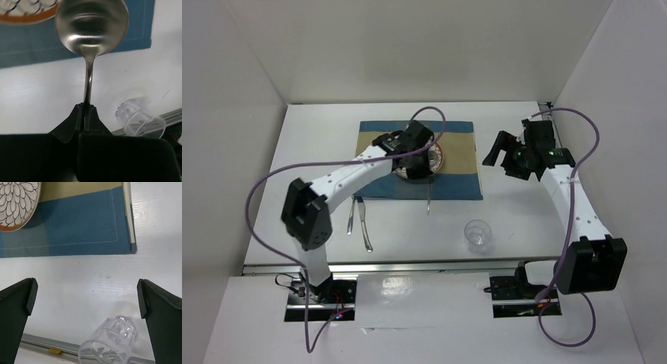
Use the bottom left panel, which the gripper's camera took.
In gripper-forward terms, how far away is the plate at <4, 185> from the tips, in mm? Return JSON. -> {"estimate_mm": 291}
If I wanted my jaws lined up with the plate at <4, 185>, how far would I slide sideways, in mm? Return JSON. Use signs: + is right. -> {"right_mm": -187}
